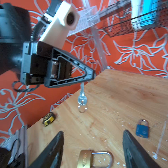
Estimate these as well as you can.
To line the hand up with the brass padlock at x=94, y=158, how far left or right, and how far up or down? A rough figure will do.
right by 0.00 m / down by 0.27 m

I'd like the distance from the camera to the brass padlock at x=94, y=158. A rough figure will do.
0.32 m

How far sideways must you move the gripper to be aligned with the blue padlock at x=142, y=130? A rough figure will do.
right by 0.17 m

